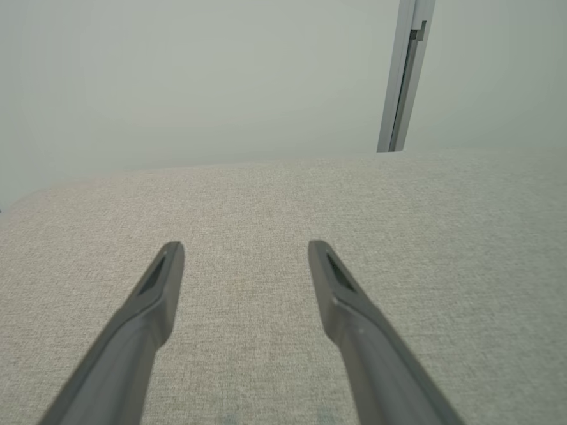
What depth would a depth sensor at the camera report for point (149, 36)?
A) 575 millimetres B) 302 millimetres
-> A
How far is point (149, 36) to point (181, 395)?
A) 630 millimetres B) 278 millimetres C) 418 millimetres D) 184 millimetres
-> A
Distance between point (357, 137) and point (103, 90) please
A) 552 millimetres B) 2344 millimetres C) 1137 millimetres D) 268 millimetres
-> A
